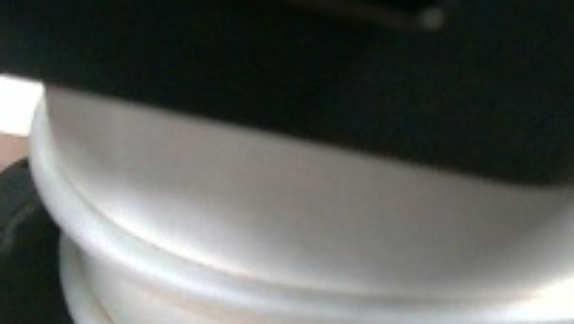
Q1. Tell me the distance from the viewpoint to point <1, 237>. [cm] Just the number.
A1. 7.1

Q2. What's the distance from my viewpoint to point <100, 294>, in cm? Just the number.
A2. 6.6

Q3. In this picture, how far from the camera is point <89, 285>, in cm? Just the number.
A3. 7.0

Q4. Tell me how far into the scene point <129, 316> sits, measured from the camera. [cm] Just the number.
A4. 6.3

Q5. How far away does point <95, 174> sit from the point where this was shot, in cm? Just the number.
A5. 5.9

Q6. What's the range from the camera to point <362, 225>, in cm? Just the number.
A6. 5.0

Q7. In the actual world, point <498, 220> is how far from point <129, 316>, in cm? Just the number.
A7. 3.7

Q8. Camera distance of point <498, 220>, in cm? Just the number.
A8. 4.8

